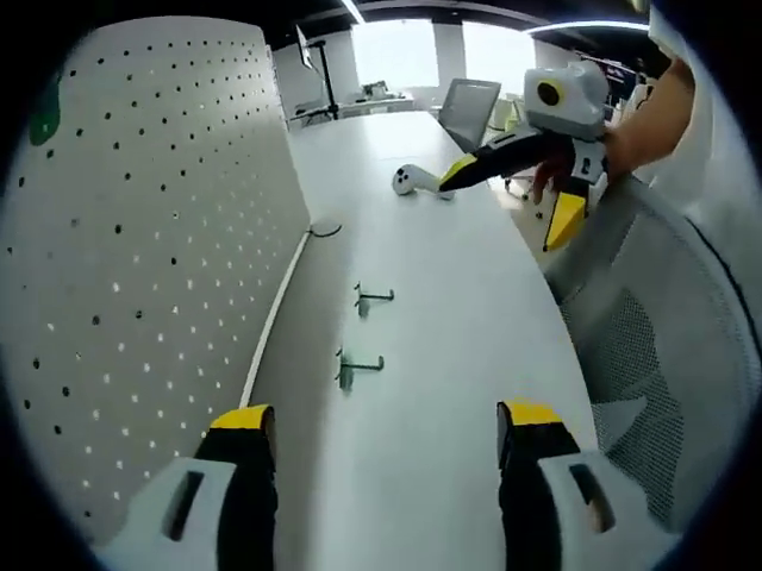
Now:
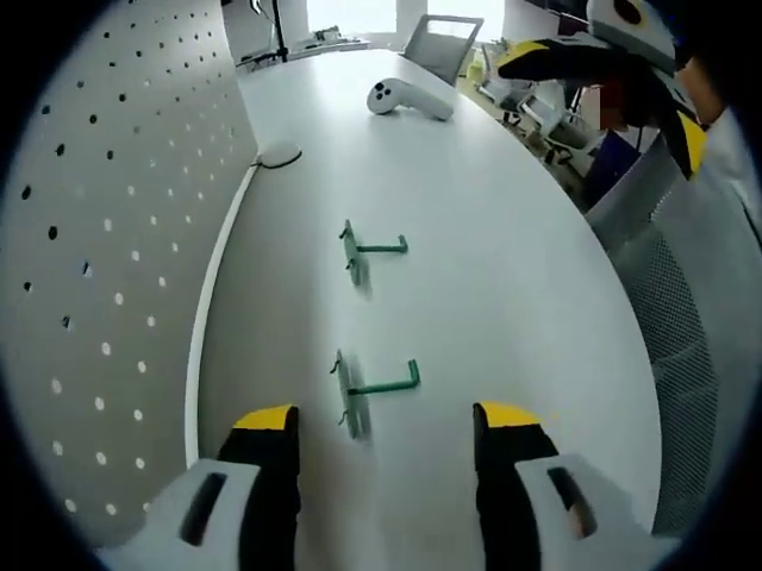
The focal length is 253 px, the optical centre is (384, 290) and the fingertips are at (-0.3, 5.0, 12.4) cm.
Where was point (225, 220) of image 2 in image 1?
[284, 277]
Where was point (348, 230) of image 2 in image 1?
[359, 284]
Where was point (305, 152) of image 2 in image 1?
[345, 224]
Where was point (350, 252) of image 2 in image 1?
[357, 297]
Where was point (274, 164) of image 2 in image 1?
[322, 234]
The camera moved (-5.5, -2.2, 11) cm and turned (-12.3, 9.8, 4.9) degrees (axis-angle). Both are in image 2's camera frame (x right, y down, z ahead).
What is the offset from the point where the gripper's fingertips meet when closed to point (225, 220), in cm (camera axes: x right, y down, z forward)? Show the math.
Same point in image 1: (284, 277)
Lens distortion: too large to triangulate
Depth ≈ 18.5 cm
Right of the camera ≈ -14.0 cm
Down from the camera ≈ -6.2 cm
Offset = (right, down, depth) - fingertips = (-14.0, -6.2, 18.5) - (-0.3, 5.0, 12.4) = (-13.7, -11.2, 6.1) cm
Between the fingers? no
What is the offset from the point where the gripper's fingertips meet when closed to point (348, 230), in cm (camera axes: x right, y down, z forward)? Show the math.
Same point in image 1: (359, 284)
Lens distortion: small
Without the rotation = (359, 284) rotated by (12.3, -9.8, -4.9) degrees = (310, 232)
Shift in x = 310 - 348 = -38 px
Pixels from centre = 310 - 384 = -74 px
Depth = (focal length * move right - pixels from centre * move ahead) / shift = (253 * (-5.5) - (-74) * 11) / (-38) = (-1391.5 - (-814)) / (-38) = -577.5 / (-38) = 15.2 cm
Right of the camera = (x - centre x) * depth / focal length = (348 - 384) * 15.2 / 253 = -2.2 cm
Down from the camera = (y - centre y) * depth / focal length = (230 - 290) * 15.2 / 253 = -3.6 cm
Offset = (right, down, depth) - fingertips = (-2.2, -3.6, 15.2) - (-0.3, 5.0, 12.4) = (-1.9, -8.6, 2.8) cm
Between the fingers? no
